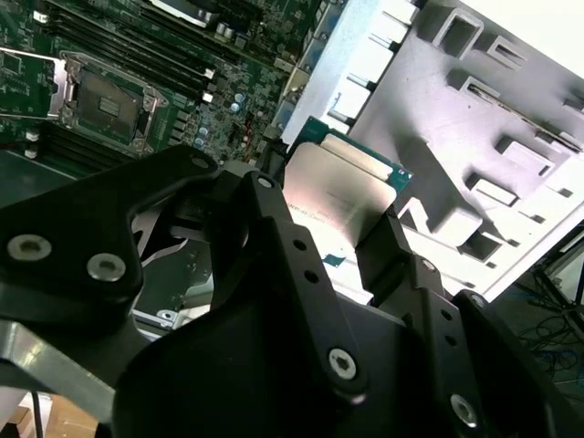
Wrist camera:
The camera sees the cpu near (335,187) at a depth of 147 millimeters.
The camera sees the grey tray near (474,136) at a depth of 366 millimeters.
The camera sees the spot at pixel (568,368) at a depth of 1864 millimeters.
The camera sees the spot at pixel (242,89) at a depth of 336 millimeters.
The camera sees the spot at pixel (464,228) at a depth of 259 millimeters.
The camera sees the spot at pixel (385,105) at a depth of 351 millimeters.
